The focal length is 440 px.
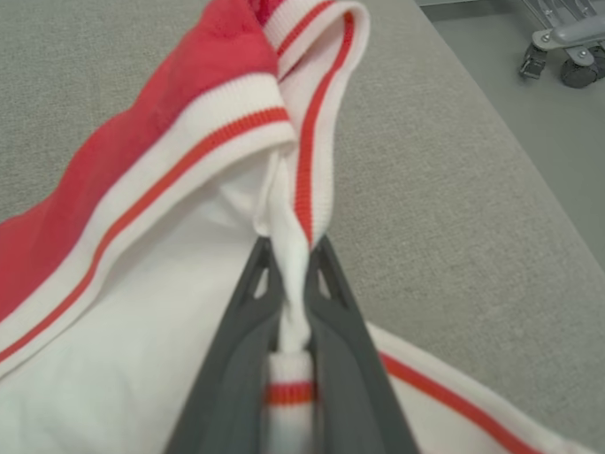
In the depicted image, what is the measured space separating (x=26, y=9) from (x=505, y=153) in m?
0.339

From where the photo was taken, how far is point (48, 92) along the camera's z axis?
25.0 centimetres

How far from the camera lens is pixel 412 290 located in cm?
22.5

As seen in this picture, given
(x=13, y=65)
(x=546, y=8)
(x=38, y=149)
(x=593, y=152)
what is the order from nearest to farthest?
(x=38, y=149) < (x=13, y=65) < (x=593, y=152) < (x=546, y=8)

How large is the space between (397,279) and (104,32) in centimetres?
24.5

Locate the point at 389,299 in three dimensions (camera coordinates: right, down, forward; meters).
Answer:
(0.044, 0.037, 0.221)

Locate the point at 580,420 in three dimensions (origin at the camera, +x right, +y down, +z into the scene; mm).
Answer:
(136, 95, 211)

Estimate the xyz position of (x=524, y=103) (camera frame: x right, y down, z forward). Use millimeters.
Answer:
(373, -209, 723)

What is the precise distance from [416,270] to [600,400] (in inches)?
4.39

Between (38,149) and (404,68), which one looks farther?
(404,68)

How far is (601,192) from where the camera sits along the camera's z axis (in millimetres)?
656

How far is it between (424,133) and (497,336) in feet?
0.423

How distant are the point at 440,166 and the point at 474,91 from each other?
0.259 feet

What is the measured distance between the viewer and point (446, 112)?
28.6cm

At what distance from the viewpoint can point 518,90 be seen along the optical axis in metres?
0.735

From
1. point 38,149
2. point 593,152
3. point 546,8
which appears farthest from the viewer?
point 546,8

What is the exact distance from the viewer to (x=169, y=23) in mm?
290

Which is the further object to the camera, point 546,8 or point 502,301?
point 546,8

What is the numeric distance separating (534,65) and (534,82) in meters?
0.037

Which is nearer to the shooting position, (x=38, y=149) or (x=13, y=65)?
(x=38, y=149)

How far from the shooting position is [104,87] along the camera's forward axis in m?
0.256

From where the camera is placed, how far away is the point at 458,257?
0.780 ft

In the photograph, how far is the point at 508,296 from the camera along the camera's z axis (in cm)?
23.3
